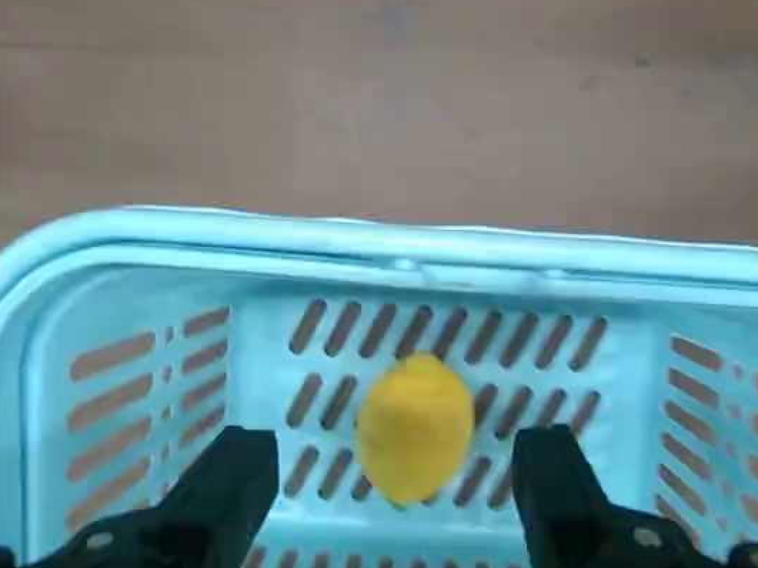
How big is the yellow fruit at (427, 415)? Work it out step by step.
Real size ~ 7.5 cm
Opposite edges: (366, 477), (463, 380)
Size in the image = sqrt((463 - 366)**2 + (477 - 380)**2) = 137 px
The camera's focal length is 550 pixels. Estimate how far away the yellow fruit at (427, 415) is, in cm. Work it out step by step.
Distance from the camera = focal length * real size / size in the image = 550 * 7.5 / 137 = 30.1 cm
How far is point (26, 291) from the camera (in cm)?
16.3
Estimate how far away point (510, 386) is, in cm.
34.6
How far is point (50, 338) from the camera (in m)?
0.180
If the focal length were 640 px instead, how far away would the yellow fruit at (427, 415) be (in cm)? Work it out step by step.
Distance from the camera = focal length * real size / size in the image = 640 * 7.5 / 137 = 35.0 cm
